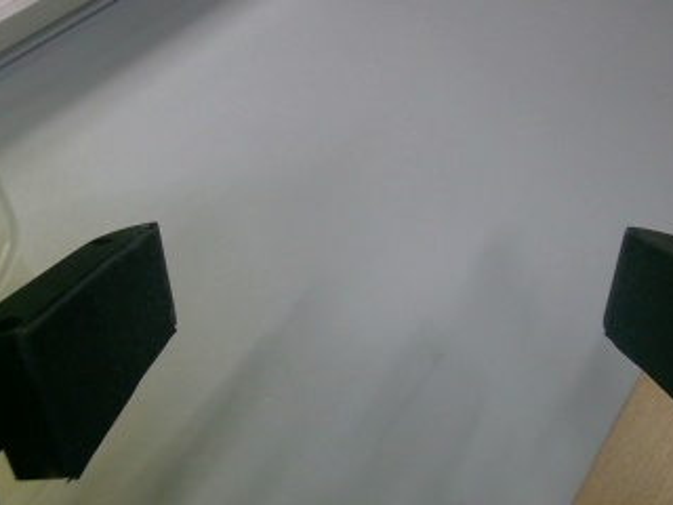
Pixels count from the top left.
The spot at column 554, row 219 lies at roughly 15 cm from the camera.
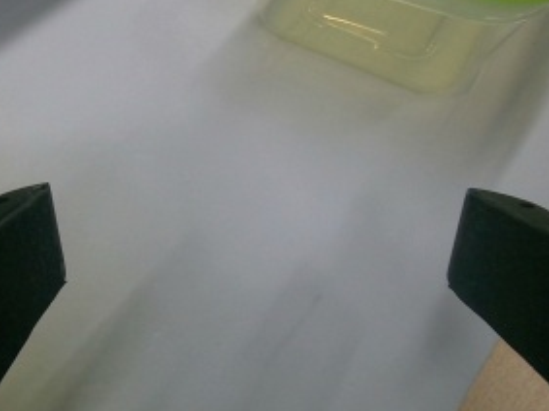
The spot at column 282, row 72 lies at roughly 17 cm from the camera.
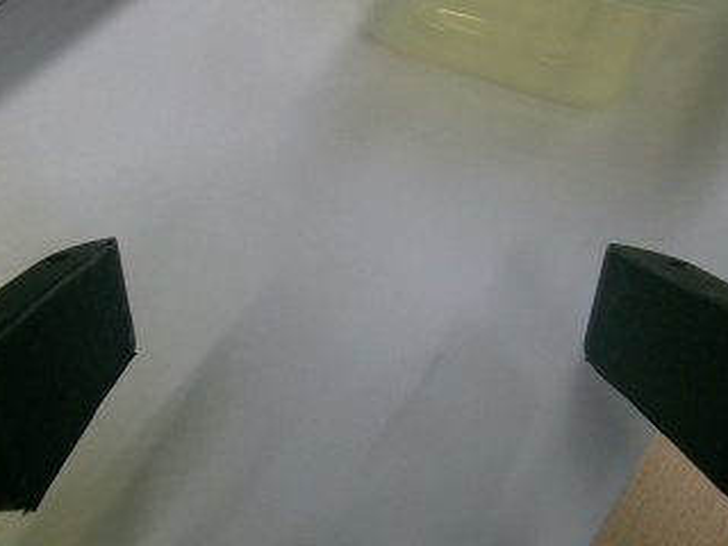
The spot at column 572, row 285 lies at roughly 13 cm from the camera.
